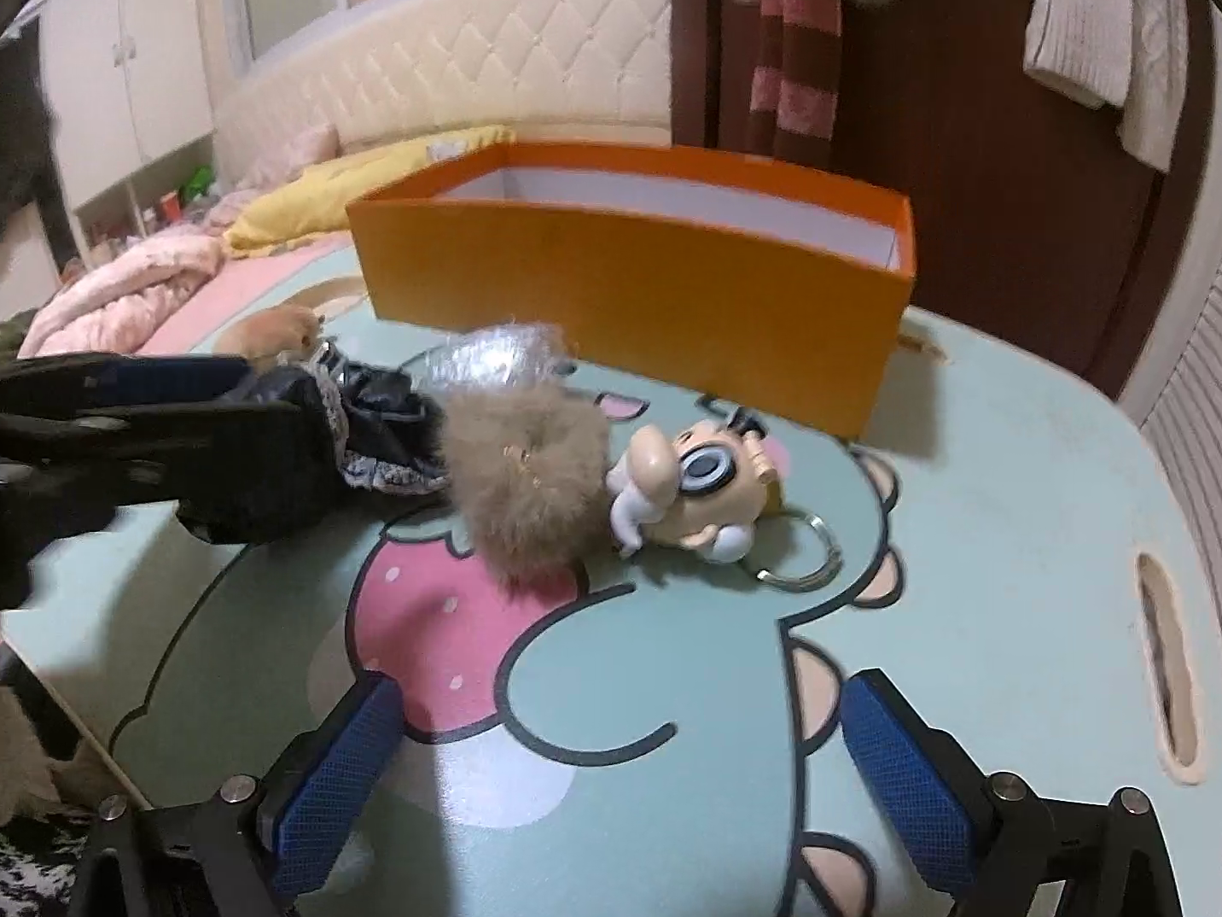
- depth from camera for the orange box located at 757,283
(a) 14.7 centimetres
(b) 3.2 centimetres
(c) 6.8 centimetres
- a
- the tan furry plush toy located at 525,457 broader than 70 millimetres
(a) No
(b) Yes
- a
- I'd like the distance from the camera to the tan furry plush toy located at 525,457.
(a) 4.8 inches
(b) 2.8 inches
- a
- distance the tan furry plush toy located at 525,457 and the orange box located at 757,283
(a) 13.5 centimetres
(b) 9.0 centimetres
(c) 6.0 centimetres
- b
